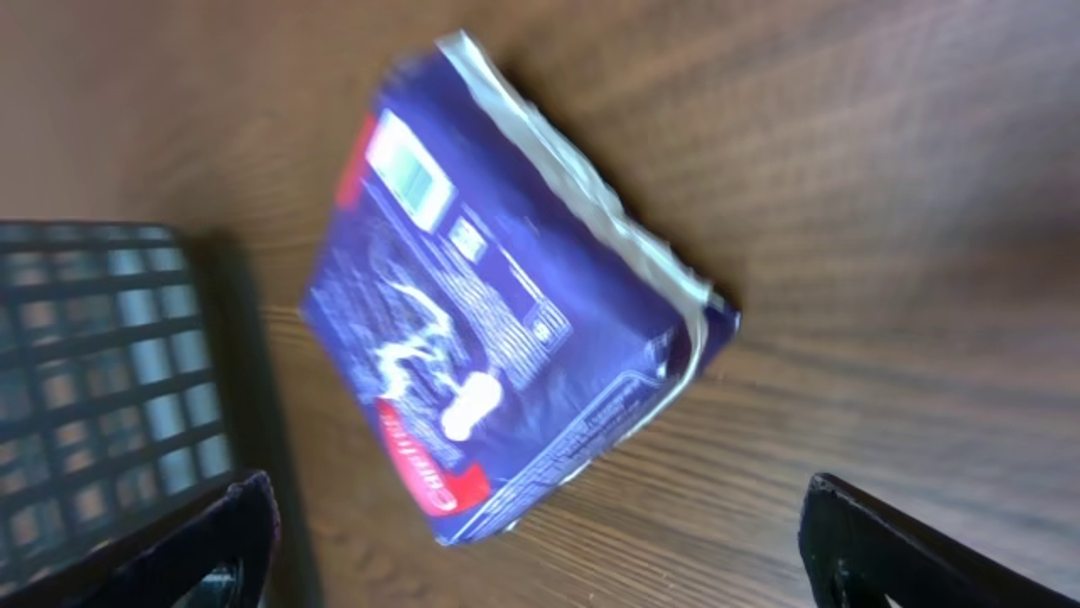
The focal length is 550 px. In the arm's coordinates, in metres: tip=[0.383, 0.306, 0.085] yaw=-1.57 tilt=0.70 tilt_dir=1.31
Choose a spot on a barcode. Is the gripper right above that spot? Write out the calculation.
Barcode: pixel (407, 168)
Going straight down, the gripper lands at: (715, 368)
Error right in the image ≈ -0.087 m
Error up in the image ≈ 0.054 m
Image right, in the arm's axes = (cos(yaw), sin(yaw)) = (cos(-1.57), sin(-1.57)) = (0.001, -1.000)
Image up, in the arm's axes = (-sin(yaw), cos(yaw)) = (1.000, 0.001)
Move = error right × image right + error up × image up = -0.087 × (0.001, -1.000) + 0.054 × (1.000, 0.001) = (0.054, 0.087) m
Target = tip + move = (0.383, 0.306) + (0.054, 0.087) = (0.437, 0.393) m
Length of the move = √(0.054² + 0.087²) = 0.102 m
Lined up (within 0.02 m)? 0.102 ≥ 0.02, so no
